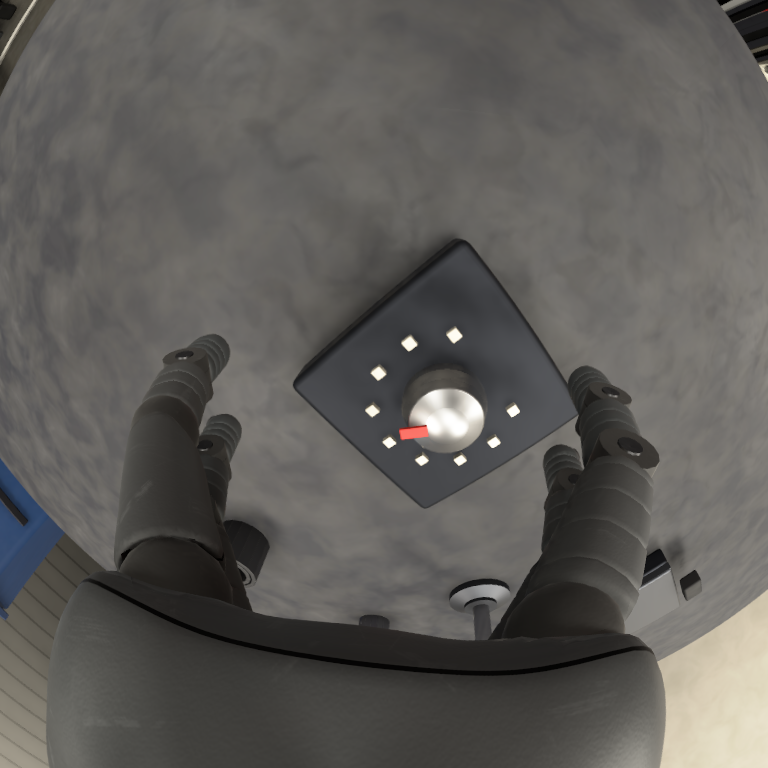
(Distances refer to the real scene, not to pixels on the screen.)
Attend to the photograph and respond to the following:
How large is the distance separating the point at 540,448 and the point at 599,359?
7.9 centimetres

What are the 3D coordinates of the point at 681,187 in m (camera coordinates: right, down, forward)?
(0.197, -0.130, 0.150)

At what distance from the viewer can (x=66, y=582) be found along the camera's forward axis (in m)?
1.869

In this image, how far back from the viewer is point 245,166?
0.575ft

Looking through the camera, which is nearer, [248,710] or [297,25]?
[248,710]

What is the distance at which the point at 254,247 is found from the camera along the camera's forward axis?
0.198 m

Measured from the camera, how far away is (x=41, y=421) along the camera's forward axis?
295 millimetres

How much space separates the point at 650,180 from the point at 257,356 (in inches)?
11.35

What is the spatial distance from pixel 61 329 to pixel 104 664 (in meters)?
0.361

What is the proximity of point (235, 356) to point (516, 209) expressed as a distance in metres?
0.204

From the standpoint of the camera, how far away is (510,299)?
173mm

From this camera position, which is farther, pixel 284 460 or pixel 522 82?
pixel 284 460

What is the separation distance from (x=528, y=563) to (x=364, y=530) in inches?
6.75

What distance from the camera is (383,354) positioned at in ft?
0.625

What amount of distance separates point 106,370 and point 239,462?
151mm

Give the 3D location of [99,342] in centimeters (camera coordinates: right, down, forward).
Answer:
(-24.7, -3.6, 23.7)

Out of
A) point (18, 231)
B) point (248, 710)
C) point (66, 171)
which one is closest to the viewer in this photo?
point (248, 710)

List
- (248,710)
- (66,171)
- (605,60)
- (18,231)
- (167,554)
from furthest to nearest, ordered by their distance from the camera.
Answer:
(18,231)
(66,171)
(605,60)
(167,554)
(248,710)

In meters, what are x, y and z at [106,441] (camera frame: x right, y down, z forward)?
(-0.290, 0.060, 0.288)

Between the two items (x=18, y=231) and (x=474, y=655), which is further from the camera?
(x=18, y=231)

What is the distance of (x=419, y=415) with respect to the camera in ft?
0.581

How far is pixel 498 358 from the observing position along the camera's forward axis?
18.6cm

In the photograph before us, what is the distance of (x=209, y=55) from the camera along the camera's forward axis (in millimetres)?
139
